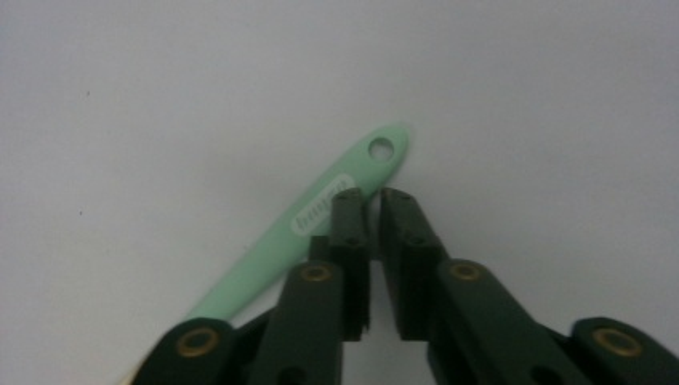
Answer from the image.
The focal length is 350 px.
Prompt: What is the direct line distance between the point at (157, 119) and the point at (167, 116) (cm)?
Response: About 0.4 centimeters.

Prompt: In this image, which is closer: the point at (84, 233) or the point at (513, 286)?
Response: The point at (513, 286).

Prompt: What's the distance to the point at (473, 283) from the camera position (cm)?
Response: About 6.8 centimeters.

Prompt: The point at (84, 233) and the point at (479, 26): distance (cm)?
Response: About 16.5 centimeters.

